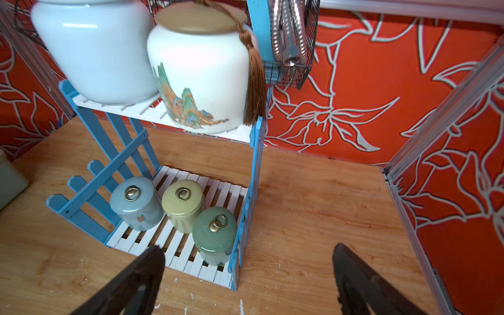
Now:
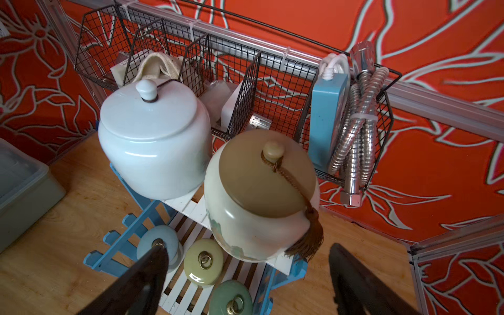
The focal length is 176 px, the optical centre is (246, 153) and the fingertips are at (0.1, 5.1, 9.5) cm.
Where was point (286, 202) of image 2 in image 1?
[221, 25]
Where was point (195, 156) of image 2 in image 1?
[138, 39]
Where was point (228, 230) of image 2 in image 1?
[173, 70]
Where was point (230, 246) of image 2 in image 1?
[180, 97]
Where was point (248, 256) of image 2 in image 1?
[201, 108]
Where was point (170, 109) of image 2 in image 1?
out of view
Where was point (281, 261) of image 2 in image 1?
[242, 131]
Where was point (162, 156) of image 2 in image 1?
[102, 30]
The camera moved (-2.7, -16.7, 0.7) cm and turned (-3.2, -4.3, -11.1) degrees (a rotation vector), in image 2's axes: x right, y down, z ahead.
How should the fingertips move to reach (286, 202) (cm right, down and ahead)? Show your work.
Match in image 1: (221, 25)
Lens distortion: small
Without the rotation = (221, 25) rotated by (3.2, 4.3, 11.1) degrees = (261, 8)
Disparity in y = 8 - 202 = -194 px
Pixels from centre = 8 - 153 = -145 px
Depth = (focal length * move down - pixels from centre * move ahead) / disparity = (176 * (-16.7) - (-145) * 0.7) / (-194) = (-2939.2 - (-101.5)) / (-194) = -2837.7 / (-194) = 14.6 cm
Right of the camera: about 3.3 cm
Down from the camera: about 3.8 cm
From the fingertips = (right, down, depth) - fingertips = (3.3, 3.8, 14.6) - (0.1, 5.1, 9.5) = (3.2, -1.3, 5.1) cm
Would the fingertips close on that exact spot? no
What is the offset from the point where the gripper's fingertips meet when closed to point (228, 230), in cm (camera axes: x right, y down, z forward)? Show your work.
Match in image 1: (173, 70)
Lens distortion: small
Without the rotation = (173, 70) rotated by (3.2, 4.3, 11.1) degrees = (204, 48)
Disparity in y = 48 - 230 = -182 px
Pixels from centre = 48 - 153 = -105 px
Depth = (focal length * move down - pixels from centre * move ahead) / disparity = (176 * (-16.7) - (-105) * 0.7) / (-182) = (-2939.2 - (-73.5)) / (-182) = -2865.7 / (-182) = 15.7 cm
Right of the camera: about -1.6 cm
Down from the camera: about 6.4 cm
From the fingertips = (right, down, depth) - fingertips = (-1.6, 6.4, 15.7) - (0.1, 5.1, 9.5) = (-1.7, 1.3, 6.2) cm
Would the fingertips close on that exact spot? no
